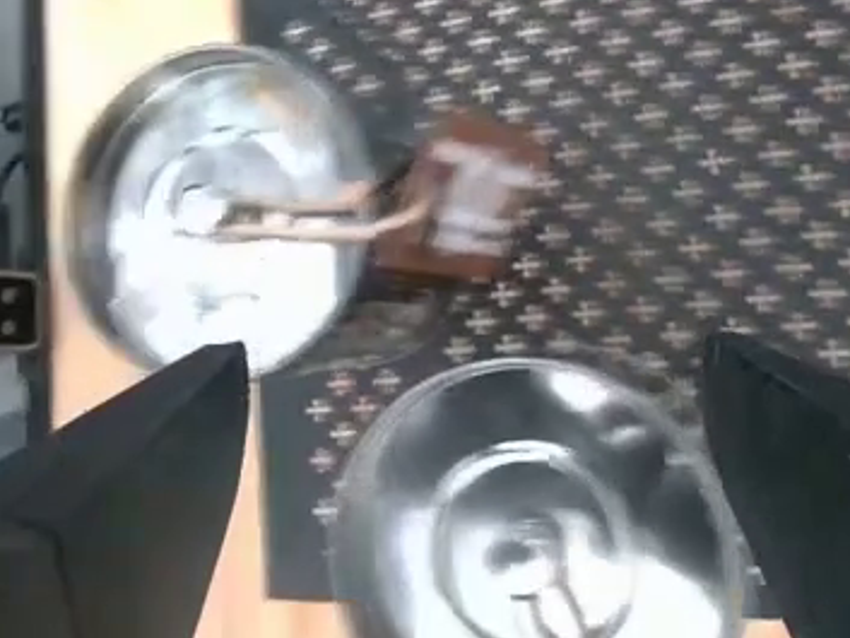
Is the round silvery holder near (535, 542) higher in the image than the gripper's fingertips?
No.
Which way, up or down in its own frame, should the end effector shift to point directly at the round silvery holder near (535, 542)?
It's down.
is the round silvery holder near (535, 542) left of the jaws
No.
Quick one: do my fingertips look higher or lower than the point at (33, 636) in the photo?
The fingertips are higher in the photo.
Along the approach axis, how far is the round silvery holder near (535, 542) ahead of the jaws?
It's 0.7 in.
